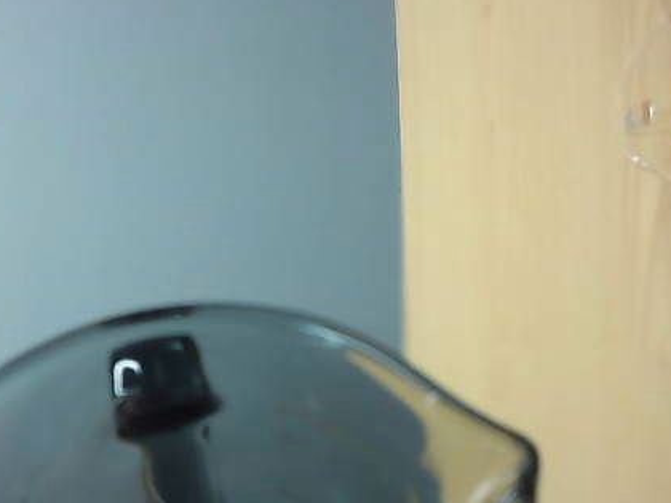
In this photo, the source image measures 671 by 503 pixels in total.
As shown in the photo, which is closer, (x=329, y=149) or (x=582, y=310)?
(x=582, y=310)

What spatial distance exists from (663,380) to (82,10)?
57.0cm

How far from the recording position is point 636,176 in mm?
423

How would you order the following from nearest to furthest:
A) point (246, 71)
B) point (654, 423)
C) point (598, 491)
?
1. point (654, 423)
2. point (598, 491)
3. point (246, 71)

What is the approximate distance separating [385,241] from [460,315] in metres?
0.151

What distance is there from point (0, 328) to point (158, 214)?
175mm

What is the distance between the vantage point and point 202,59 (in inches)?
27.73

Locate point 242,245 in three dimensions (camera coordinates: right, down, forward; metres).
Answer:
(-0.092, -0.006, 0.708)

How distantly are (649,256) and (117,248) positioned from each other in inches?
18.03

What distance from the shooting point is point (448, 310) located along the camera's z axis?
0.657m

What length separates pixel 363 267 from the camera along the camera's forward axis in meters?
0.746

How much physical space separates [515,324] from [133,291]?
0.349 meters

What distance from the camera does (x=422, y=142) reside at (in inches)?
28.21

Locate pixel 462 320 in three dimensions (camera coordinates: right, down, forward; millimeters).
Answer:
(109, 59, 628)

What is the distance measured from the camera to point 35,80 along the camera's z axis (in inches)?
25.74

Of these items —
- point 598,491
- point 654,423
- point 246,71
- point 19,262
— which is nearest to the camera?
point 654,423

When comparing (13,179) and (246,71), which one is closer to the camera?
(13,179)

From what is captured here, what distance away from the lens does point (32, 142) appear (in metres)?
0.651

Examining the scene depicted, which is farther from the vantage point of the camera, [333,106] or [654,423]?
[333,106]

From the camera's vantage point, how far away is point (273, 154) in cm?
72.3

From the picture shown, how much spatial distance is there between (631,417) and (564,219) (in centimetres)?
13.6

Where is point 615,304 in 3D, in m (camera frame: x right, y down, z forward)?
(0.165, 0.032, 0.438)

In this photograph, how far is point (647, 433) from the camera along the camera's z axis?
1.337ft
